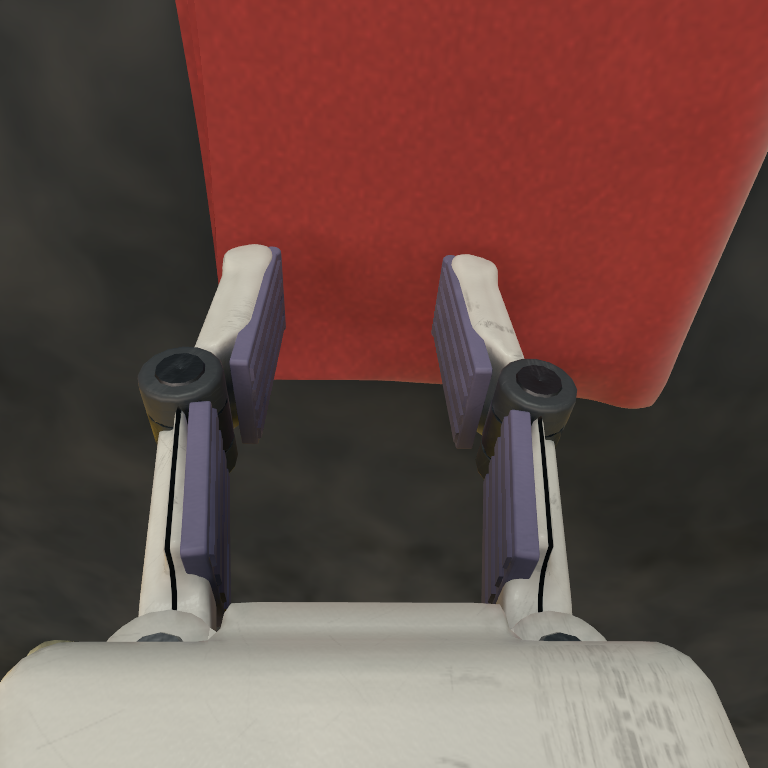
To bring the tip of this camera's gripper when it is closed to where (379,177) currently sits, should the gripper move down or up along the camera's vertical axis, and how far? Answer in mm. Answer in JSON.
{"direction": "up", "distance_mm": 43}

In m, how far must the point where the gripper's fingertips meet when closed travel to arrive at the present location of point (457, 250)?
0.048

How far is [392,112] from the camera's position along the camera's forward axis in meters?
0.146

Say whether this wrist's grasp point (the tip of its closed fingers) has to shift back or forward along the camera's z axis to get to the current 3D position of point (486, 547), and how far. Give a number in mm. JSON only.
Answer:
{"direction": "back", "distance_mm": 35}

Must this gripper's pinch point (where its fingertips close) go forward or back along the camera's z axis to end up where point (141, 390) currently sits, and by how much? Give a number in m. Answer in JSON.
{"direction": "back", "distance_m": 0.039}

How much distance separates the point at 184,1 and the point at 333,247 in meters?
0.070

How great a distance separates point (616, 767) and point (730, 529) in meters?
0.215

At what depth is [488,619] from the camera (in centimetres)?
6.2

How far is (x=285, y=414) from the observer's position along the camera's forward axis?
0.214 meters

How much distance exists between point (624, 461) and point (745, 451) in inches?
1.63

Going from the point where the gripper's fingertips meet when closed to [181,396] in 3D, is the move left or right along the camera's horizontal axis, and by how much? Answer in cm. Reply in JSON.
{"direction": "left", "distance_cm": 2.9}

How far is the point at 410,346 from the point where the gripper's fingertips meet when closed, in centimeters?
5.1

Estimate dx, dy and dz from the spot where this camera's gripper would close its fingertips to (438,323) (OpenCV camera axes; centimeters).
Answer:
(2.0, -0.1, 0.7)

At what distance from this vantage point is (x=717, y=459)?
0.205 meters

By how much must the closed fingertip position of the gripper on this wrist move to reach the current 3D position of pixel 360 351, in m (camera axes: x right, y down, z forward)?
(-0.002, 0.004, 0.052)

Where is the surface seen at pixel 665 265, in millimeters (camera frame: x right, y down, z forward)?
(81, -34, 159)

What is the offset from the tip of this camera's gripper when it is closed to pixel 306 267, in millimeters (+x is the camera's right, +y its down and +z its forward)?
(-19, -22, 38)

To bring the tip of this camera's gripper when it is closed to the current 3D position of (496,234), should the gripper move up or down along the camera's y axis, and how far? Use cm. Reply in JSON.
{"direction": "up", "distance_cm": 2.9}

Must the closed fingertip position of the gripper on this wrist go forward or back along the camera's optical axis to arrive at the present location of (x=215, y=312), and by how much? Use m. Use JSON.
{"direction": "back", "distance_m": 0.020}

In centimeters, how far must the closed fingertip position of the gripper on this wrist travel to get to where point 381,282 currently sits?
4.2
